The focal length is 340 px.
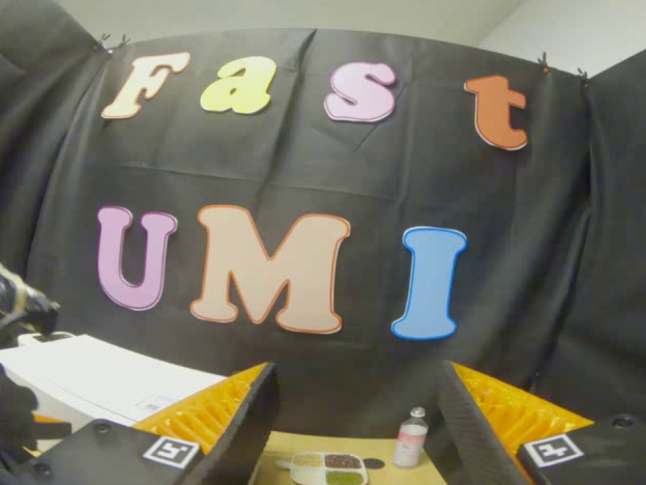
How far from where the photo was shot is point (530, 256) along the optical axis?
726 mm

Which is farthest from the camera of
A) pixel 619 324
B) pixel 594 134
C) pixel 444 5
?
pixel 444 5

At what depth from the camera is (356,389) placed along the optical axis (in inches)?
29.84

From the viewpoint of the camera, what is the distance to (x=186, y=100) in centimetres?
84.2

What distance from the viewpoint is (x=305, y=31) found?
33.92 inches

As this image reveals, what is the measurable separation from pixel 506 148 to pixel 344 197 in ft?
1.568

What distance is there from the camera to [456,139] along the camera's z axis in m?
0.793

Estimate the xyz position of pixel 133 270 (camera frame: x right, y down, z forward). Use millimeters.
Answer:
(-512, 92, 785)

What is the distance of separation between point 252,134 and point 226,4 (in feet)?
5.461

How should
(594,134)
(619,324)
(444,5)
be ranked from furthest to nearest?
(444,5) > (594,134) > (619,324)

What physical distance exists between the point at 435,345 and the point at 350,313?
9.23 inches

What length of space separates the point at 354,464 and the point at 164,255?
73.2 centimetres

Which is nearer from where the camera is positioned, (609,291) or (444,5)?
(609,291)

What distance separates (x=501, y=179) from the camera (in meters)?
0.779

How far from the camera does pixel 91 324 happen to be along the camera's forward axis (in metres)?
0.752

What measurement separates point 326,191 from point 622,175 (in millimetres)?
785

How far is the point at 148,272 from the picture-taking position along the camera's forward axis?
2.552ft

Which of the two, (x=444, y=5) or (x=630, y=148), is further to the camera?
(x=444, y=5)

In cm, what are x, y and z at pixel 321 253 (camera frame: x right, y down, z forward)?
(-0.4, 3.0, 79.0)

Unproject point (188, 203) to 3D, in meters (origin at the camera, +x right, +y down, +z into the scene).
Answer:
(-0.351, -0.109, 0.809)

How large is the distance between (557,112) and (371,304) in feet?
2.745

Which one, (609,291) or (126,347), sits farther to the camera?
(126,347)

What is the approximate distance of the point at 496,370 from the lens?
74.7 cm
